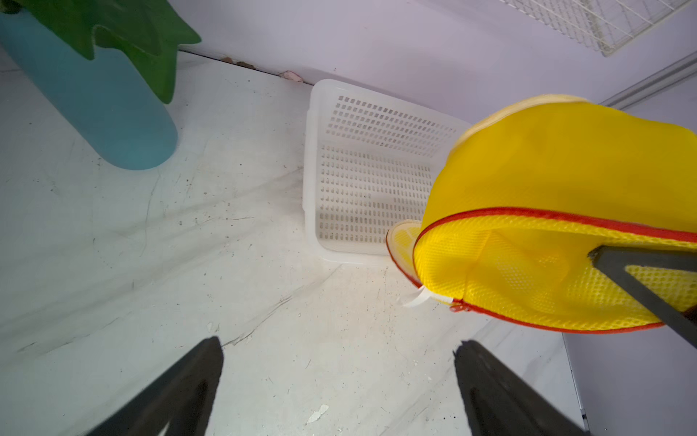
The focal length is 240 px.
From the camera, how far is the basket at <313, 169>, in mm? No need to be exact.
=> 337 mm
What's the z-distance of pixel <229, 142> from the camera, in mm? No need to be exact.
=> 410 mm
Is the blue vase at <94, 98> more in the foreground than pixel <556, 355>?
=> Yep
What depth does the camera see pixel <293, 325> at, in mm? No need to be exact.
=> 376 mm
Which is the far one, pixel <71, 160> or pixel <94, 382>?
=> Pixel <71, 160>
